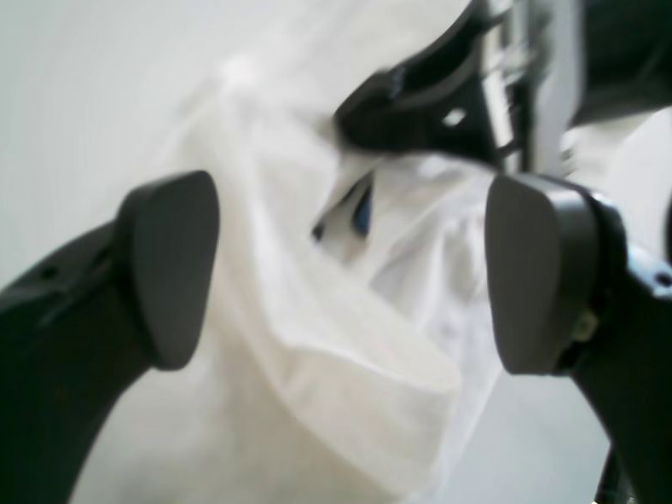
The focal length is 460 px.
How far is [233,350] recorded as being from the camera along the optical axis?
20.8 cm

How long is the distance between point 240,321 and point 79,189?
9.6 centimetres

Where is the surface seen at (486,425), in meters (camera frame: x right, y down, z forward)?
(0.073, 0.084, 0.224)

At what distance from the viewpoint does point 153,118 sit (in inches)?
9.13

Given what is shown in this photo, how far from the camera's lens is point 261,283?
20.7 cm

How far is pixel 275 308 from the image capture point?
0.208 metres

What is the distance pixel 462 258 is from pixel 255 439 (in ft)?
0.419

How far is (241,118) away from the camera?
0.749ft

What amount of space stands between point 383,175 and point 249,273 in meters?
0.082

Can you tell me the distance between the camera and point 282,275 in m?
0.215

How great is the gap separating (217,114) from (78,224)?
0.264ft

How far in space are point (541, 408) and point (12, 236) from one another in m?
0.261

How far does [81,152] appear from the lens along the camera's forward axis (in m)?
0.221

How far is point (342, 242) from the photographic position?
0.739 feet

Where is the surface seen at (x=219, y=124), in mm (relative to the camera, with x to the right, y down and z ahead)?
(-56, -62, 225)

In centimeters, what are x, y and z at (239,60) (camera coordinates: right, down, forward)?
(-5.1, -10.2, 24.7)

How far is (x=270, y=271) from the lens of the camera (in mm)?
212

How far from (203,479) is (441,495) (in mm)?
108
